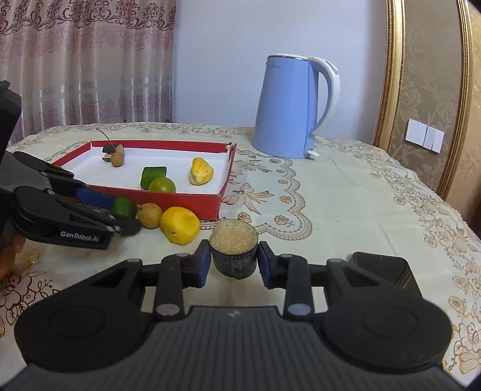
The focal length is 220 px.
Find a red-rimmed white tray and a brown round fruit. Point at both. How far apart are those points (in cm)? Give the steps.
Red-rimmed white tray: at (210, 207), depth ≈ 25.0 cm
Brown round fruit: at (149, 215), depth ≈ 23.0 cm
Difference across the image ≈ 6.6 cm
Depth difference = 25.0 - 23.0 = 2.0 cm
Straight-line distance = √(difference across the image² + depth difference²) = √(6.6² + 2.0²) = 6.9 cm
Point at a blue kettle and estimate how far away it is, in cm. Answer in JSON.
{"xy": [294, 105], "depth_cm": 43.7}
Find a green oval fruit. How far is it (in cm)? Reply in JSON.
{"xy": [124, 207], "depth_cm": 22.9}
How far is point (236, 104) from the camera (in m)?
1.219
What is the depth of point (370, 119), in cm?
81.7
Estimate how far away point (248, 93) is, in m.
1.156
